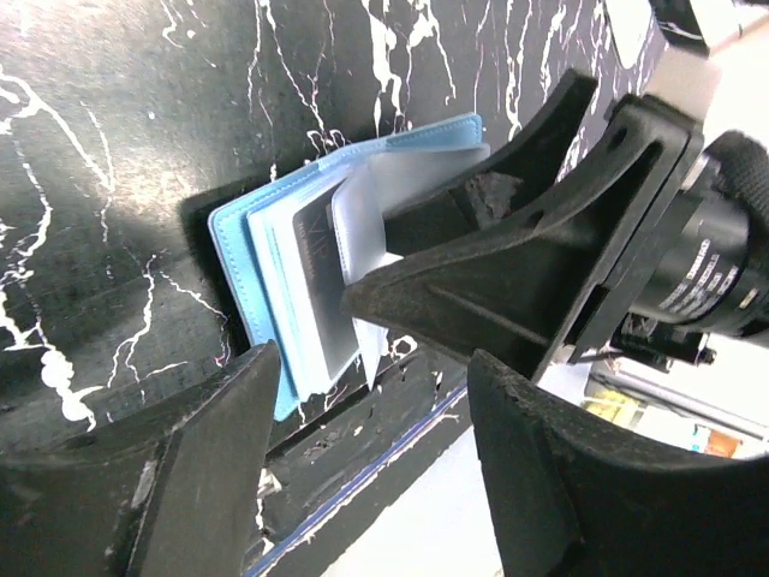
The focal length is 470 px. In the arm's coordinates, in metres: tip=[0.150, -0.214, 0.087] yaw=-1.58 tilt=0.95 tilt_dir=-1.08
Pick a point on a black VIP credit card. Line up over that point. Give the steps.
Black VIP credit card: pixel (314, 222)
Spot straight below the gripper: (259, 299)
Error right in the image ~ 0.025 m
Error up in the image ~ 0.025 m
Image right, in the arm's axes = (cos(yaw), sin(yaw)) = (cos(-1.58), sin(-1.58)) = (-0.009, -1.000)
Image up, in the arm's axes = (-sin(yaw), cos(yaw)) = (1.000, -0.009)
Move = error right * image right + error up * image up = 0.025 * (-0.009, -1.000) + 0.025 * (1.000, -0.009) = (0.025, -0.025) m
Goal = tip + move = (0.150, -0.214) + (0.025, -0.025) = (0.175, -0.239) m
Distance to move = sqrt(0.025**2 + (-0.025)**2) = 0.035 m
Lined up before the move (within 0.02 m)? 0.035 >= 0.02, so no
